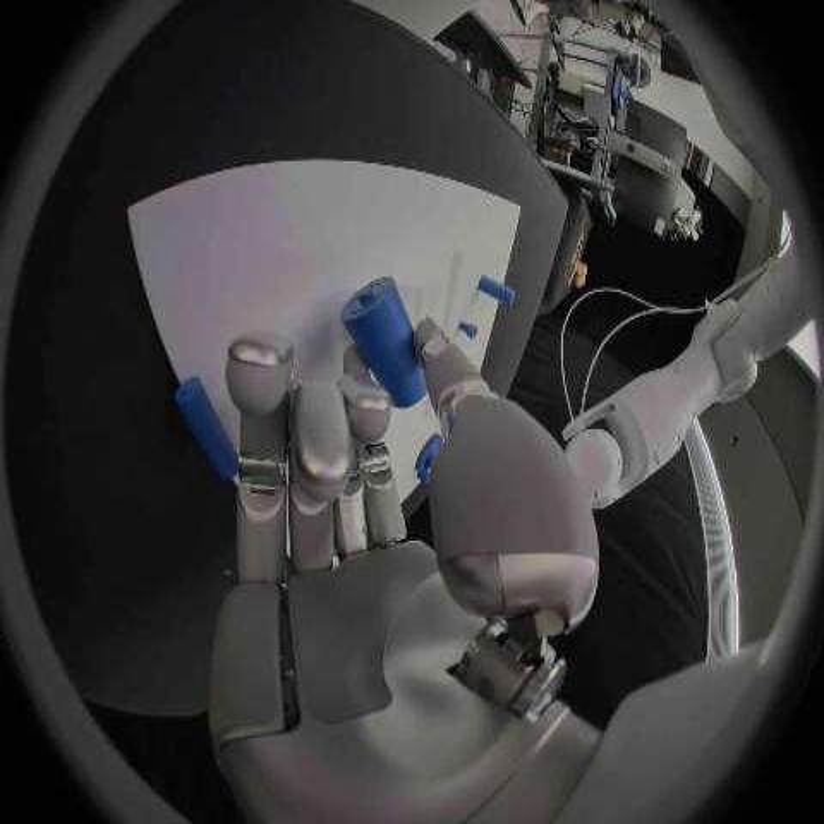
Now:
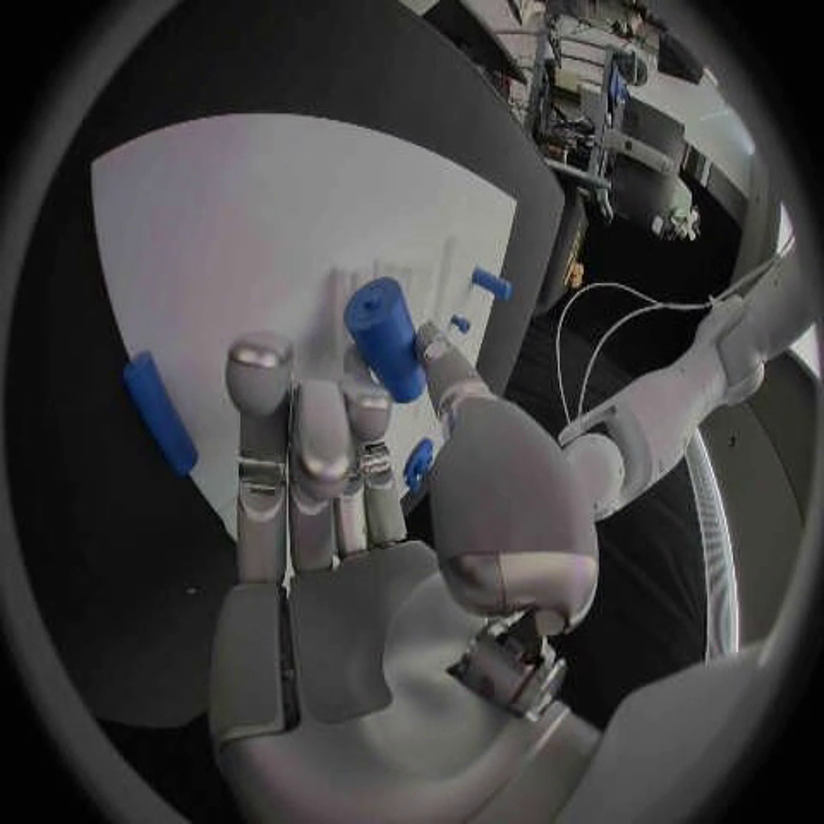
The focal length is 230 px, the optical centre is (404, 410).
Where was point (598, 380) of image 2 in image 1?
[599, 378]
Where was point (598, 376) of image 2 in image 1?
[600, 375]
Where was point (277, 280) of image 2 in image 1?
[311, 295]
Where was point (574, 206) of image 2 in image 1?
[577, 208]
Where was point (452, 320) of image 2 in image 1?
[459, 326]
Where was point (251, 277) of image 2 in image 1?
[289, 291]
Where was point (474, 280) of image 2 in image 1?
[480, 288]
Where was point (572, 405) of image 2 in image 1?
[575, 403]
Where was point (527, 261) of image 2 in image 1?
[530, 267]
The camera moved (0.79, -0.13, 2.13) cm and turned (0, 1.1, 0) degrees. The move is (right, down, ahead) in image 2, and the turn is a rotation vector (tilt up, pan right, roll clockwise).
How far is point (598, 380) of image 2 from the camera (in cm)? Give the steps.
In image 1: (599, 378)
Lens distortion: too large to triangulate
Estimated depth ~ 168.9 cm
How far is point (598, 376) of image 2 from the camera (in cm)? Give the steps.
In image 1: (600, 375)
Lens distortion: too large to triangulate
Estimated depth ~ 172.3 cm
